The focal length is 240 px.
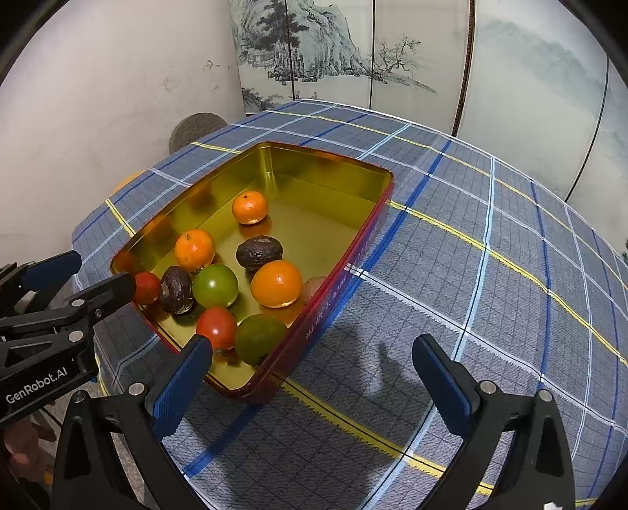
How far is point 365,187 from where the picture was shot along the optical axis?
25.2 centimetres

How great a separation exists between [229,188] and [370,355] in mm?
235

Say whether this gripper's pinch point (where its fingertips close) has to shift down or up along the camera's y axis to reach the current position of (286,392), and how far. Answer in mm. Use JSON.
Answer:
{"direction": "down", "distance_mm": 50}

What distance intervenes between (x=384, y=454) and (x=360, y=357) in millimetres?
74

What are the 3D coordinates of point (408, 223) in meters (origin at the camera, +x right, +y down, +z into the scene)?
(0.105, -0.046, 0.243)

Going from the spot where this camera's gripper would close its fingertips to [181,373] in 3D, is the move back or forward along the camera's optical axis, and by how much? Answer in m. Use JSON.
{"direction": "back", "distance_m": 0.058}

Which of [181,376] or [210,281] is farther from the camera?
[210,281]

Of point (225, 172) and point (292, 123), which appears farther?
point (292, 123)

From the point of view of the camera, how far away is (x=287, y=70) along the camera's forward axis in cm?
104.4

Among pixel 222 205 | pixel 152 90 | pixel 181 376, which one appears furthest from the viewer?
pixel 152 90

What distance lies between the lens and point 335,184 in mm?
271

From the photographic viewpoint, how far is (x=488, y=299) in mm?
181

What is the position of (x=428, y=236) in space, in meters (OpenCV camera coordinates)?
(0.123, -0.031, 0.230)

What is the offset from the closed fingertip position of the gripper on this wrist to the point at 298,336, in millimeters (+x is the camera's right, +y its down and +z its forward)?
(-9, 4, 4)

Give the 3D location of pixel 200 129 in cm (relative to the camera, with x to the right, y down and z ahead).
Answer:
(-73.4, -90.1, 128.2)

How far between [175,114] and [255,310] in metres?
1.637

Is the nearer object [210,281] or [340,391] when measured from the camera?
[340,391]

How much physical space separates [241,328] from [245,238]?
113 millimetres

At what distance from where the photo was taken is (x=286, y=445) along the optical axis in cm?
12.4

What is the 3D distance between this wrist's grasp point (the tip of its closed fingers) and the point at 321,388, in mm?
51

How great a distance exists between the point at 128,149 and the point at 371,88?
1420mm

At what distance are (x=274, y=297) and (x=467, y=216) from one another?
0.250m

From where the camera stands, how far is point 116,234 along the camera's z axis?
0.259 meters

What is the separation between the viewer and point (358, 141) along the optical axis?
14.83 inches

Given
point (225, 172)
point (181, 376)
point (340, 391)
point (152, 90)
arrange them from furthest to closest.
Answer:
point (152, 90) > point (225, 172) > point (340, 391) > point (181, 376)

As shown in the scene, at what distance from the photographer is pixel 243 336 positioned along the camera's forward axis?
143mm

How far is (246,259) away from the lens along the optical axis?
19.0 cm
